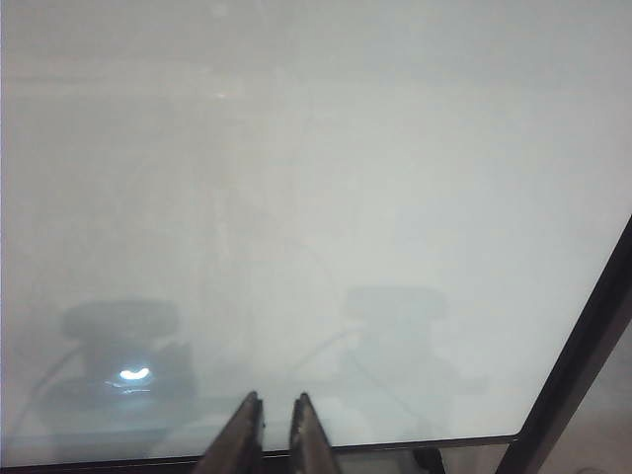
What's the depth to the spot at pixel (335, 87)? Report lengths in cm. 28.7 centimetres
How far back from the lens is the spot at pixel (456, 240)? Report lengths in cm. 37.6 centimetres
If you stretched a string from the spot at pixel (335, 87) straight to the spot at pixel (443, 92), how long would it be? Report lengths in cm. 7.3 centimetres
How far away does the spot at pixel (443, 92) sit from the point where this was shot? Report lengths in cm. 29.9 centimetres
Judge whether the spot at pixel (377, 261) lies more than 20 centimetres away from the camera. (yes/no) yes
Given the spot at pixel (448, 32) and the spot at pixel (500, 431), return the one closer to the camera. the spot at pixel (448, 32)
